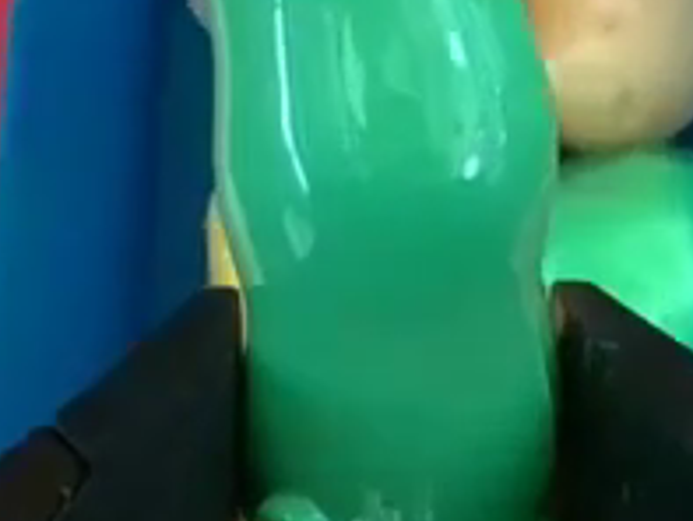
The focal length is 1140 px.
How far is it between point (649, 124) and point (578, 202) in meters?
0.025

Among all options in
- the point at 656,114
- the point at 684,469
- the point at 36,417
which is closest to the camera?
the point at 684,469

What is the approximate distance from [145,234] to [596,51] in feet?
0.297

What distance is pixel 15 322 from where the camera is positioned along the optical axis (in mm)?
162

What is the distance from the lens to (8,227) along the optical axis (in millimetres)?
159

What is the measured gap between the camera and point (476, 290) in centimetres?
8.5

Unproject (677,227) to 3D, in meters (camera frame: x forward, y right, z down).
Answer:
(0.174, 0.049, -0.005)

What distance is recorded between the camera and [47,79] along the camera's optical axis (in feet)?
0.570

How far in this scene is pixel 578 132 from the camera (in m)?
0.193

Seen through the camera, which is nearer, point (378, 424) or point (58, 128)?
point (378, 424)

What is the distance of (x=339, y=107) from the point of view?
81 mm

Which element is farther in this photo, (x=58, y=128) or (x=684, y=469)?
(x=58, y=128)

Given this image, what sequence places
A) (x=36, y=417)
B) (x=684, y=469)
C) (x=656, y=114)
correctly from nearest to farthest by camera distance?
(x=684, y=469), (x=36, y=417), (x=656, y=114)

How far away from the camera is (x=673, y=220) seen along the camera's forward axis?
174 mm

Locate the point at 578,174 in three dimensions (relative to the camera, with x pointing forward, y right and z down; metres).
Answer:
(0.183, 0.037, -0.014)

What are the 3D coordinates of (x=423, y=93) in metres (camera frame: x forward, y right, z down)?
(0.081, 0.005, -0.012)

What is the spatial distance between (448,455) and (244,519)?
0.064 feet

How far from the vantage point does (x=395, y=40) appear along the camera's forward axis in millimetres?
80

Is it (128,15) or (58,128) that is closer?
(58,128)

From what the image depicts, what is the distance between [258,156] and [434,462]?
27mm

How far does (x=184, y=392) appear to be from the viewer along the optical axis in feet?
0.267

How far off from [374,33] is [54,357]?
0.363 ft

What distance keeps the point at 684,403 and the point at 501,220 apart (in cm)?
1.8
